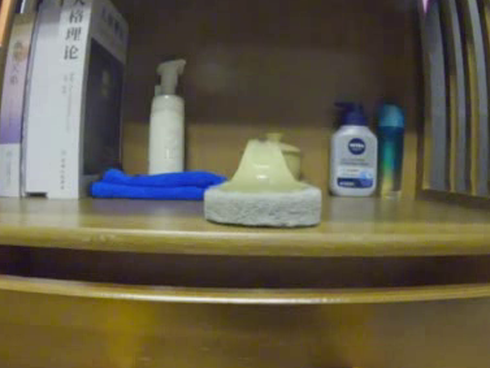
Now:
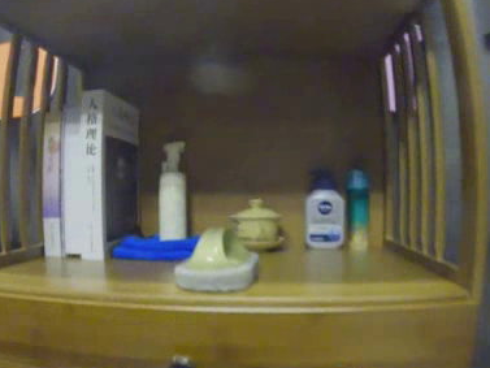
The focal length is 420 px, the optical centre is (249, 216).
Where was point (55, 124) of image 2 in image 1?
[25, 25]
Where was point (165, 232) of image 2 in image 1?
[157, 166]
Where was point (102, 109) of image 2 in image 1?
[90, 6]
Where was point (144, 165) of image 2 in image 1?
[131, 89]
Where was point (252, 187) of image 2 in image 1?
[264, 121]
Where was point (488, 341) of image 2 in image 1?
out of view
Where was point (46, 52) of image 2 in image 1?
out of view
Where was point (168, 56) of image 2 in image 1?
out of view
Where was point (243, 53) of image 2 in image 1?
out of view
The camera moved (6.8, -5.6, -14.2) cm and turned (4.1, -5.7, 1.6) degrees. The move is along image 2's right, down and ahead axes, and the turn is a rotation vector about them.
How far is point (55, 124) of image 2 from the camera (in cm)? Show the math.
Match in image 1: (25, 25)
Lens distortion: too large to triangulate
Depth by eye ≈ 56.1 cm
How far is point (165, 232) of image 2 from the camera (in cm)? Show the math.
Match in image 1: (157, 166)
Lens distortion: too large to triangulate
Depth by eye ≈ 66.3 cm
